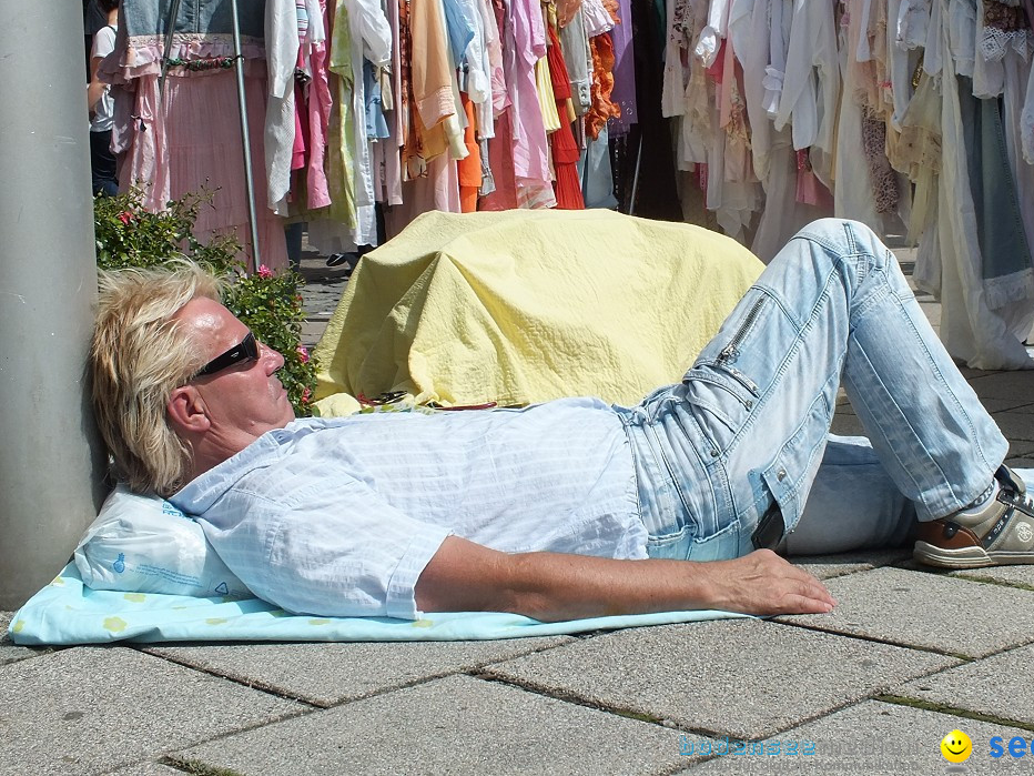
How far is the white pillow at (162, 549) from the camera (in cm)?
528.9
